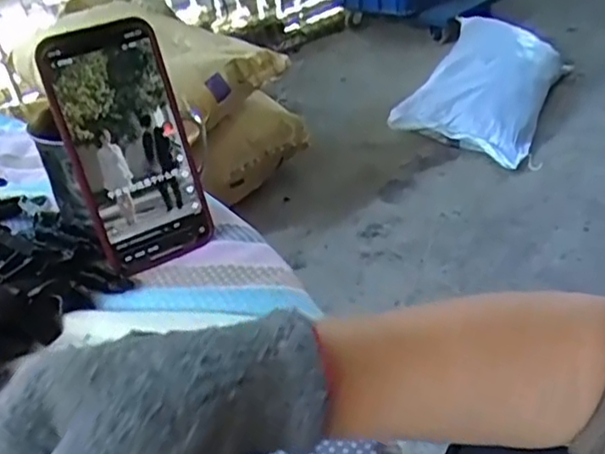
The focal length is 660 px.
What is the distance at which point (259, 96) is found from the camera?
1972mm

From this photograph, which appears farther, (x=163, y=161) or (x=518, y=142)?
(x=518, y=142)

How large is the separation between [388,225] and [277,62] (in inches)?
22.30

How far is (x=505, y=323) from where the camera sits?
1.036 ft

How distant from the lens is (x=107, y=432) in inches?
8.23

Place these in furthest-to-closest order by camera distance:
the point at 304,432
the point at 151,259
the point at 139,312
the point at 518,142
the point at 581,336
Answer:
the point at 518,142, the point at 151,259, the point at 139,312, the point at 581,336, the point at 304,432

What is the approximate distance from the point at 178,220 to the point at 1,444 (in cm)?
26.0

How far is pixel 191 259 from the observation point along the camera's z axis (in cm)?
46.2

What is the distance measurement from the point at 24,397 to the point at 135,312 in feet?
0.649

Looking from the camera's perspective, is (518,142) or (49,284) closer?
(49,284)

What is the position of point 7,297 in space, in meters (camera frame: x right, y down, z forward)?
(-0.187, 0.044, 0.417)

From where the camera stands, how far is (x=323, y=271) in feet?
5.948

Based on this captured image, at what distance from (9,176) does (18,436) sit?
1.462ft

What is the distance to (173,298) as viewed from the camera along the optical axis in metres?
0.424

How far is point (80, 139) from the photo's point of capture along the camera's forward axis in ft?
1.398

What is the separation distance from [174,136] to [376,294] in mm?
1294

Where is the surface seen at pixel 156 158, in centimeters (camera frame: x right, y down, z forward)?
(-10.0, -4.7, 45.1)

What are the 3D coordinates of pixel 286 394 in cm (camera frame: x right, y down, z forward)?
(-0.6, 6.1, 24.1)

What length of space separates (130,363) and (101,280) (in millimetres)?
229

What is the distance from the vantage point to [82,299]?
16.71 inches

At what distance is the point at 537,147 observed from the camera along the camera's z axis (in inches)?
89.15

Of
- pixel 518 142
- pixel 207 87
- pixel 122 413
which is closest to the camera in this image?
pixel 122 413

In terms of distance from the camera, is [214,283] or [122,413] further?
[214,283]
